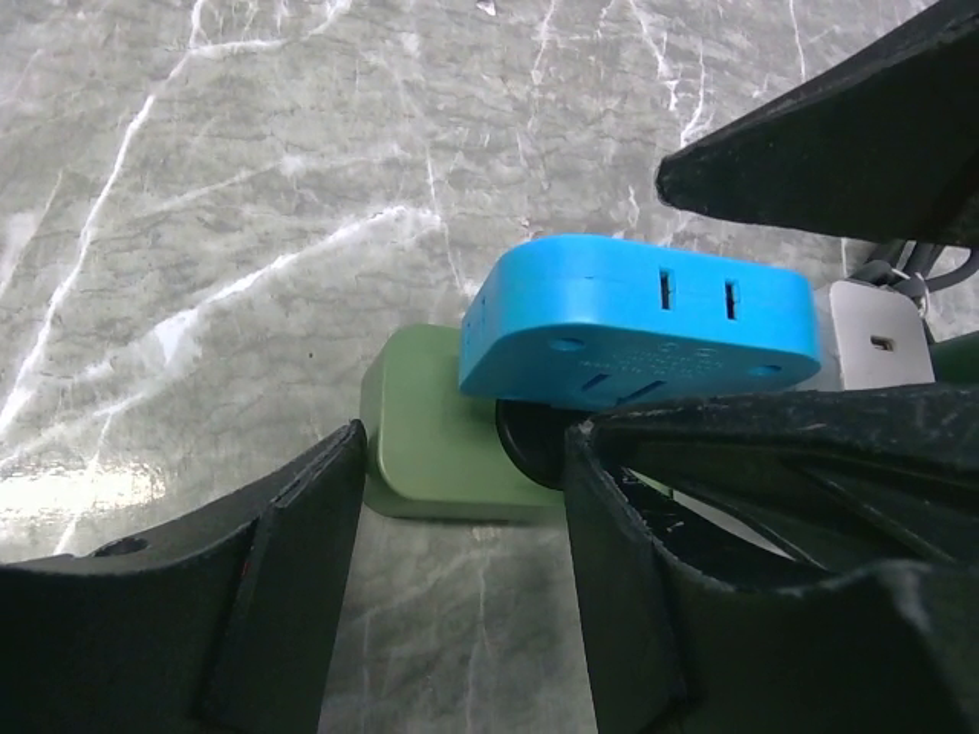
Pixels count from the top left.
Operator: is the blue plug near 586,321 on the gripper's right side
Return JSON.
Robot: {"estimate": true}
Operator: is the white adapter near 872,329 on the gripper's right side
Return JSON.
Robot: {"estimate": true}
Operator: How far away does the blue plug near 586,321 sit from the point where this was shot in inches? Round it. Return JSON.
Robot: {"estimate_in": 4}
